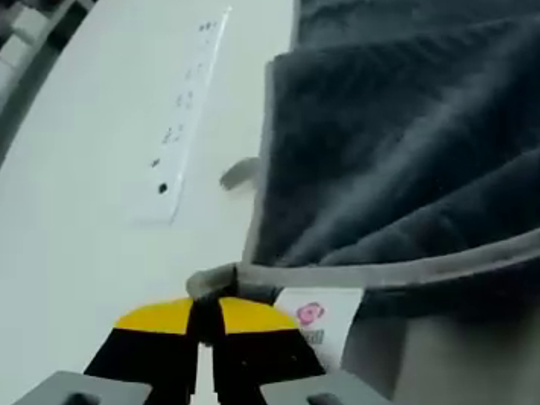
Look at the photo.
- Estimate the distance from the camera to the white power strip at pixel <186, 119>. [mm]
- 309 millimeters
- Estimate the distance from the camera to the dark grey towel at pixel <438, 96>. [mm]
- 182 millimeters
- Estimate the distance from the camera to the white table at pixel <87, 201>. [mm]
- 332 millimeters
- Estimate the distance from the camera to the surface at <209, 12>. [mm]
- 383 millimeters
- Estimate the distance from the camera to the surface at <266, 282>. [mm]
- 128 millimeters
